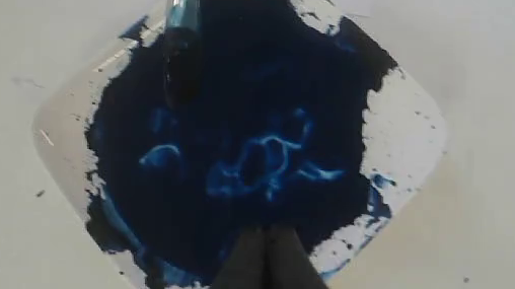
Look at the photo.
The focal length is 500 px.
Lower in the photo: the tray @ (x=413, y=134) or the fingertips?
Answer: The fingertips.
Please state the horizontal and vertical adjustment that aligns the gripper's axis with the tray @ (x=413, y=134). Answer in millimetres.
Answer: 105mm right / 52mm down.
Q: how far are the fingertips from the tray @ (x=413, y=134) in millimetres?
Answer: 253mm.
